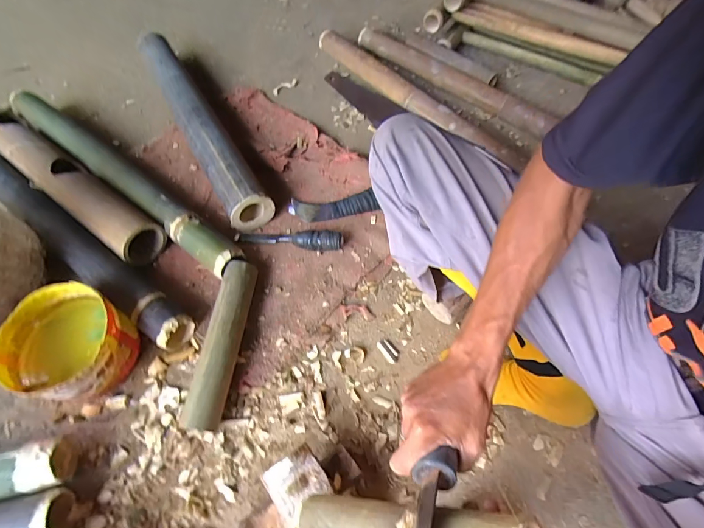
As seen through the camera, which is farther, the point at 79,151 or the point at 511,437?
the point at 79,151

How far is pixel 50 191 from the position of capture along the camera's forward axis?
25.80 inches

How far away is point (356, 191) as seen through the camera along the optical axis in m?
0.74

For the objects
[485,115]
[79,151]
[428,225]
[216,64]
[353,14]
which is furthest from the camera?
[353,14]

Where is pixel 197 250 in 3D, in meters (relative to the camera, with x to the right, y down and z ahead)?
(-0.255, -0.022, 0.616)

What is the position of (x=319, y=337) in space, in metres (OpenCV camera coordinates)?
(-0.052, 0.119, 0.602)

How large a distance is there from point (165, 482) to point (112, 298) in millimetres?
282

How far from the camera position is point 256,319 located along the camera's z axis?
617 mm

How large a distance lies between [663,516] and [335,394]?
15.12 inches

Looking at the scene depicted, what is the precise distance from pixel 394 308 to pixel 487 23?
2.379 feet

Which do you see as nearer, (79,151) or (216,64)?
(79,151)

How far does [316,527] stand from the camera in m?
0.37

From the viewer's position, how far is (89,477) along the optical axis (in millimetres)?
502

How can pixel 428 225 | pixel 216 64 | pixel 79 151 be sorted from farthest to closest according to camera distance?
pixel 216 64
pixel 79 151
pixel 428 225

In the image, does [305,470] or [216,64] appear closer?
[305,470]

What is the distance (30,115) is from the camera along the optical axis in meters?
0.76

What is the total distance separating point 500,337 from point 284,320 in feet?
1.20

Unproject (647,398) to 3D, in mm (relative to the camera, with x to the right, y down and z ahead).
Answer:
(271, 123, 342)

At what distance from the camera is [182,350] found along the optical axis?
588 millimetres

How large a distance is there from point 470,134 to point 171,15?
103.8 cm

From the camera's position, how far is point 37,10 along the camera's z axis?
1.02 metres

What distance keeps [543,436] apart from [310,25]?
3.721ft

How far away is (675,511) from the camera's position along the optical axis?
1.050ft
